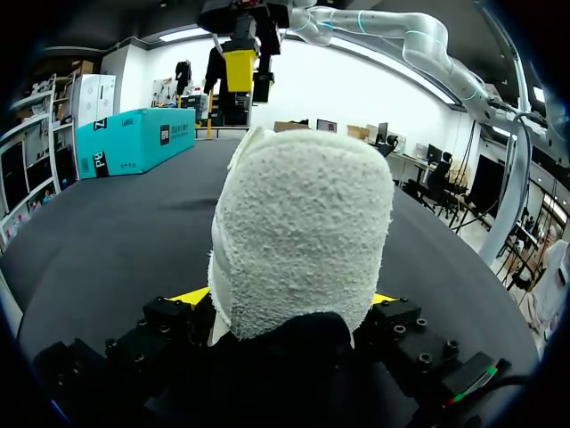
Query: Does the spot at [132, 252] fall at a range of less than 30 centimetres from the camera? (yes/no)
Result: yes
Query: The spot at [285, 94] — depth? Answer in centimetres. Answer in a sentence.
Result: The distance from the camera to the spot at [285, 94] is 259.3 centimetres.
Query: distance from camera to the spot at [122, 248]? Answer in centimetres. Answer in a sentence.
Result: The camera is separated from the spot at [122, 248] by 14.5 centimetres.
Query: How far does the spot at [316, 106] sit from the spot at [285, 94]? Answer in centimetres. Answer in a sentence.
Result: The direct distance between the spot at [285, 94] and the spot at [316, 106] works out to 56.5 centimetres.
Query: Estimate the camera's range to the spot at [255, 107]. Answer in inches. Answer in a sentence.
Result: From the lens, the spot at [255, 107] is about 104.4 inches away.
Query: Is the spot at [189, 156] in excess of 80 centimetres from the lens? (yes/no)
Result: no
